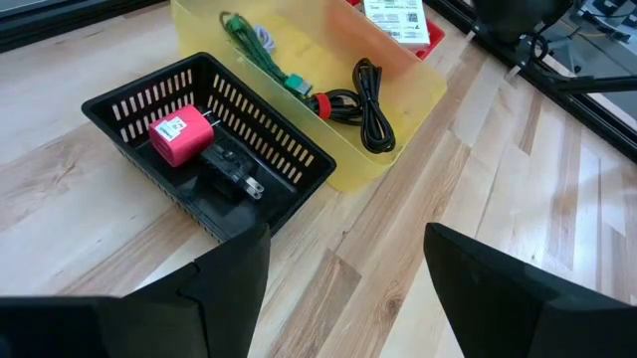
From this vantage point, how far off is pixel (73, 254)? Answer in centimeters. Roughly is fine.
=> 22 centimeters
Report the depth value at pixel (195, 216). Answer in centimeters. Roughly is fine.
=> 22 centimeters
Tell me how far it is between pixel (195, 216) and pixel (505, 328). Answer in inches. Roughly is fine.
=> 8 inches
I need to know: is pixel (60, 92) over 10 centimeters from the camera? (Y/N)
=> Y
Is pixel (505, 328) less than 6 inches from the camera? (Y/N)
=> Y
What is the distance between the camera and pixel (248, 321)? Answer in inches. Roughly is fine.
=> 3 inches
